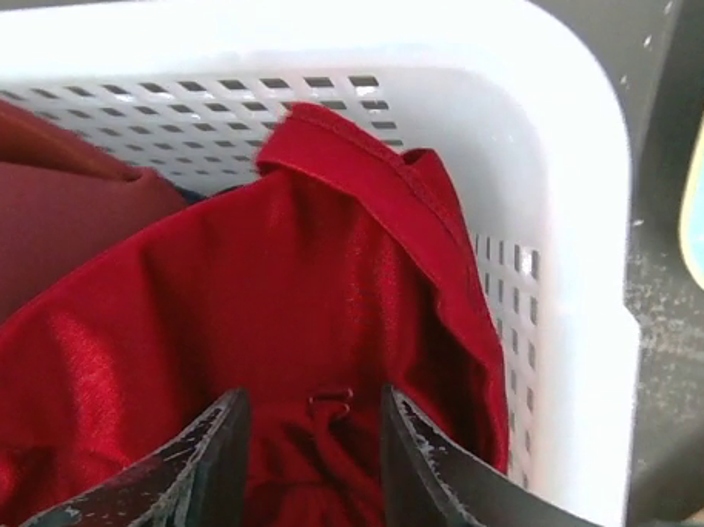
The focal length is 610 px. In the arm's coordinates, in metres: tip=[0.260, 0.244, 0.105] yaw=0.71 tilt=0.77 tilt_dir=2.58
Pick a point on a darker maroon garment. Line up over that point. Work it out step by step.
Darker maroon garment: at (318, 284)
Spot straight below the gripper: (319, 396)
Gap right in the picture: about 0.001 m
Gap up in the picture: about 0.029 m
Picture right, in the arm's axes = (cos(yaw), sin(yaw)) = (cos(0.71), sin(0.71)) = (0.758, 0.652)
Picture up, in the arm's axes = (-sin(yaw), cos(yaw)) = (-0.652, 0.758)
Move = gap right * picture right + gap up * picture up = 0.001 * (0.758, 0.652) + 0.029 * (-0.652, 0.758) = (-0.018, 0.023) m
Goal = tip + move = (0.260, 0.244) + (-0.018, 0.023) = (0.242, 0.267) m
Length of the move = sqrt((-0.018)^2 + 0.023^2) = 0.029 m
Lined up before the move (within 0.02 m)? 0.029 >= 0.02, so no
